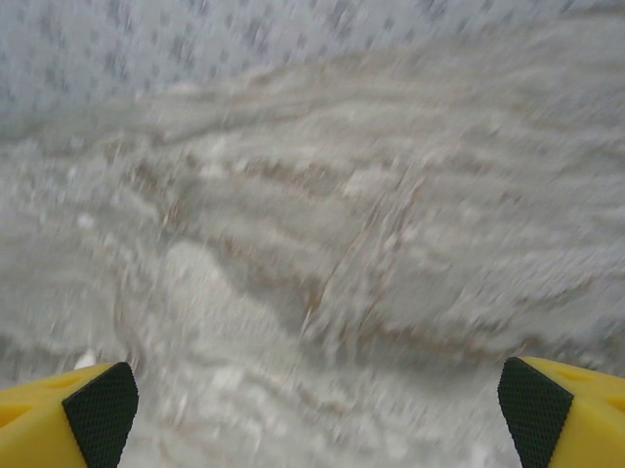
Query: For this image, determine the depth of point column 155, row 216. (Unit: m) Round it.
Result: 0.40 m.
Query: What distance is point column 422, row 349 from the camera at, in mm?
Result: 255 mm.
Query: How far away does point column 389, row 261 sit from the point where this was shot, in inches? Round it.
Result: 12 in.
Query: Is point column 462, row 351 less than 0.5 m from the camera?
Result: Yes.
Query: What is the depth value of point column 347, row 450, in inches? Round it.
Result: 9 in.
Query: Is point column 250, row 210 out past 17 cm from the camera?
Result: Yes.
